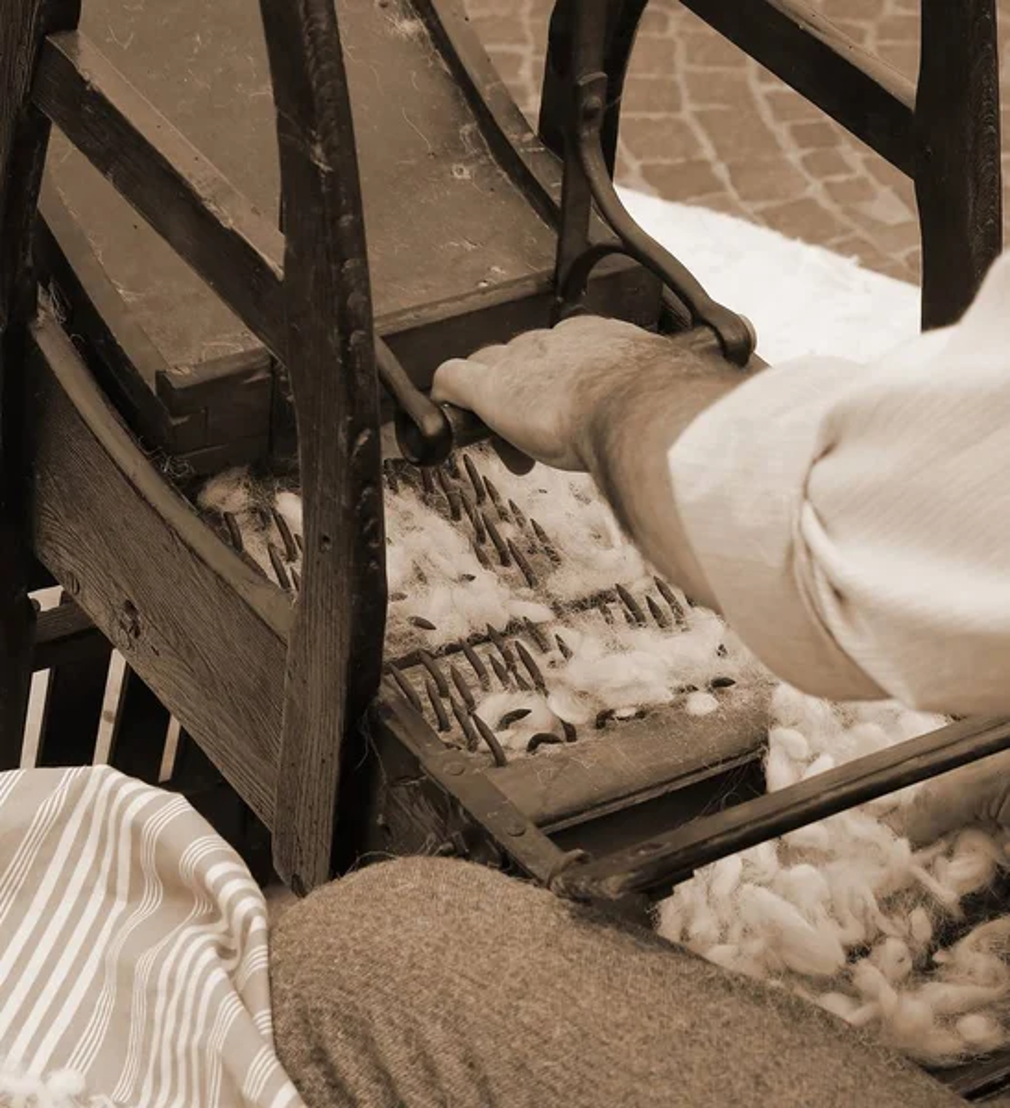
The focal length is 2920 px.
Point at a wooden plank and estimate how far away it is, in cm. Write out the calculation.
Pixel: (156, 575)
Endpoints: (34, 331), (270, 822)
Size in the image = √((270 − 34)² + (822 − 331)²) = 545 px
Actual size ≈ 32.0 cm
Distance = focal length × actual size ÷ size in the image = 2920 × 32.0 ÷ 545 = 171.4 cm
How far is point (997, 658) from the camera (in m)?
1.25
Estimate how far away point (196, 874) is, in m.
1.53
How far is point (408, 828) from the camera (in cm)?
156.6
